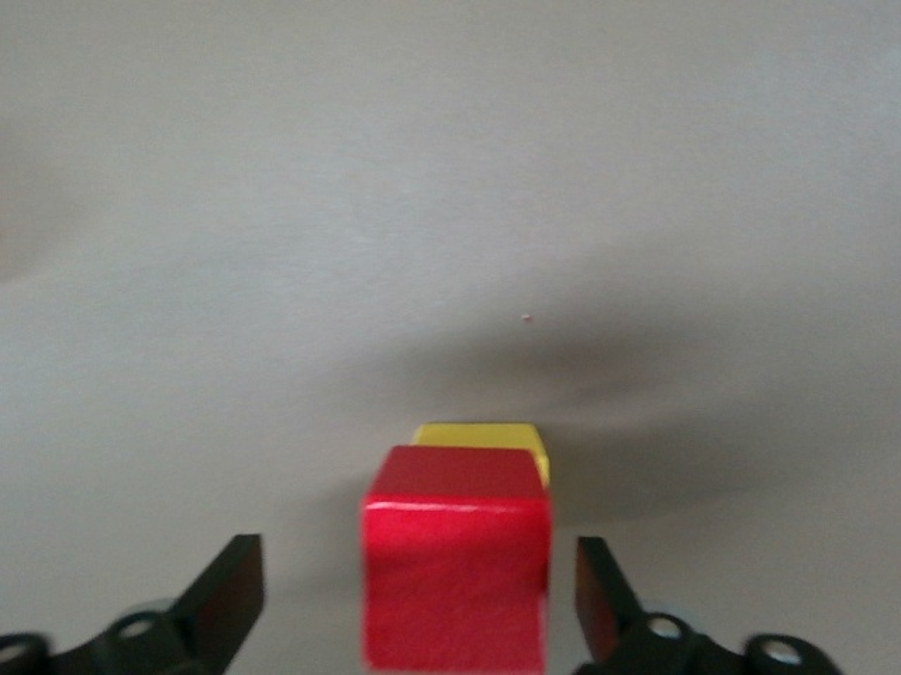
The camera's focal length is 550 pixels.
Seen from the wrist camera, the red block sits off the gripper axis vertically, at 1.8 centimeters up.
To center on the red block, the arm must translate right.
